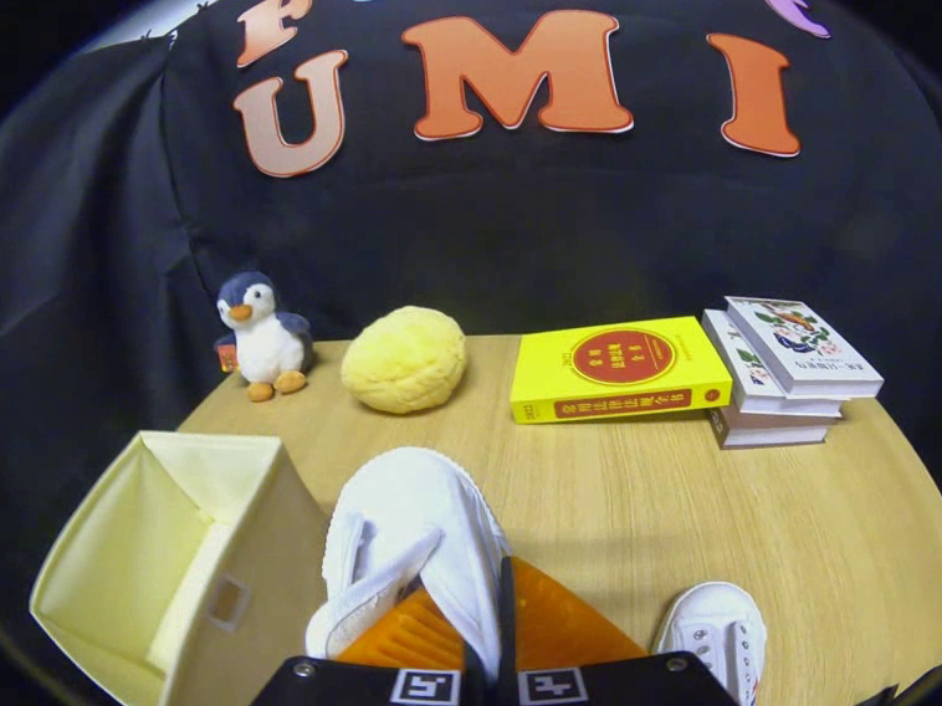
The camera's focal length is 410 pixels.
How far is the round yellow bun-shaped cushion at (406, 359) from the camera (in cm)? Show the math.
Actual size ≈ 15.9 cm
Edges: (343, 359), (465, 359)
Apparent size = 465 − 343 = 122 px
Depth = focal length × actual size ÷ apparent size = 410 × 15.9 ÷ 122 = 53.4 cm
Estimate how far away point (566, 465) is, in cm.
42.9
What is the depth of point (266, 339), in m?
0.578
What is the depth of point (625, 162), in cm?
52.8
